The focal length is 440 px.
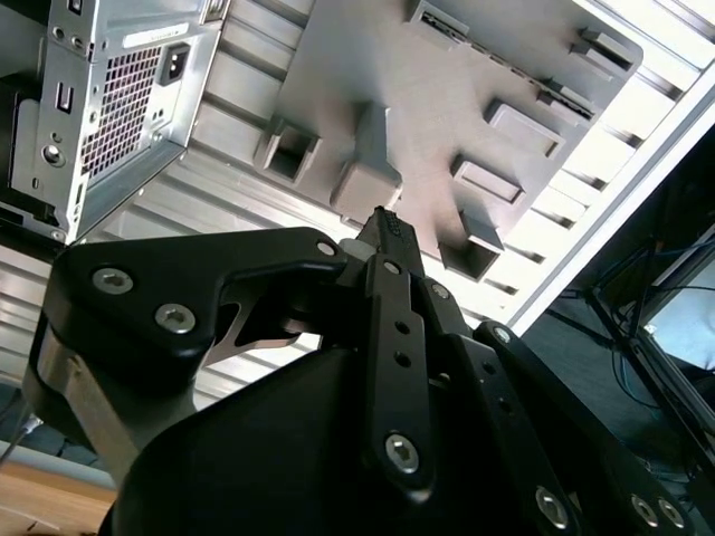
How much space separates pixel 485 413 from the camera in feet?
0.269

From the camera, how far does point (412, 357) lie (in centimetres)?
8.9

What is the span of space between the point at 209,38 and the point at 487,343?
0.940ft

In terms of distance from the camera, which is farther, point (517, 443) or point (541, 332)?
point (541, 332)

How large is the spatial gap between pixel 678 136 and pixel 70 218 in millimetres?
411

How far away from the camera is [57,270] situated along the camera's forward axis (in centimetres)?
7.5

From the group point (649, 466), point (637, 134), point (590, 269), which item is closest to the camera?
point (637, 134)

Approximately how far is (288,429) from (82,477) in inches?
36.71

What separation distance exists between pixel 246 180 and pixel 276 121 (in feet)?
0.194

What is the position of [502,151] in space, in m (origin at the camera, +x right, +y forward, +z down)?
(0.112, 0.340, -0.087)

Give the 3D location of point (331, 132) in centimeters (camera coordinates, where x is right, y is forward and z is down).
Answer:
(-1.9, 33.8, -10.1)

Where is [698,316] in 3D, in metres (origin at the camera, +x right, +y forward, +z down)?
(1.004, 1.282, 0.153)

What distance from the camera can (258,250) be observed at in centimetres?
10.4

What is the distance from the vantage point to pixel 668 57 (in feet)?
1.008

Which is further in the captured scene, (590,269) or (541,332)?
(541,332)

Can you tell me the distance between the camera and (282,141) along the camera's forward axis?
13.01 inches

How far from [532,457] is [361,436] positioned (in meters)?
0.031

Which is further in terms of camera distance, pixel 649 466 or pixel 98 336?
pixel 649 466

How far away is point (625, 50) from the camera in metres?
0.282

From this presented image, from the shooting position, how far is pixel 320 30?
0.992ft

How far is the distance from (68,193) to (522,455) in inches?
7.98

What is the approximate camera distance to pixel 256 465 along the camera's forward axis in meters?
0.061

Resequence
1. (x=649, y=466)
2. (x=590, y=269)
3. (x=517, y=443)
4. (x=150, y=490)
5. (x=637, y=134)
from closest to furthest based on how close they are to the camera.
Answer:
(x=150, y=490), (x=517, y=443), (x=637, y=134), (x=590, y=269), (x=649, y=466)
